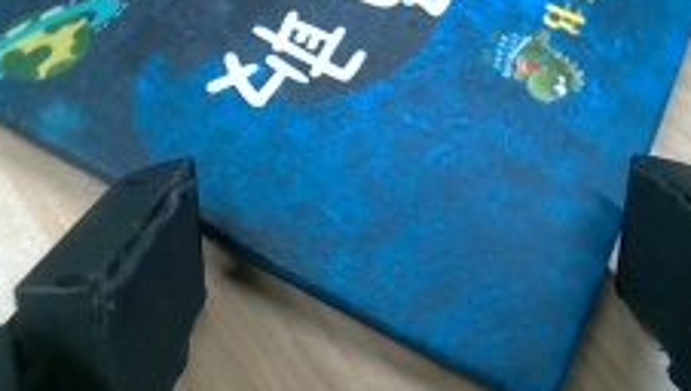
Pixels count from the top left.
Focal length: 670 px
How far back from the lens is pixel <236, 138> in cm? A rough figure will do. Around 10 cm.
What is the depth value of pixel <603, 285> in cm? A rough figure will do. About 9 cm.
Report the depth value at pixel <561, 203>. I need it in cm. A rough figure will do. Roughly 9 cm from the viewpoint.
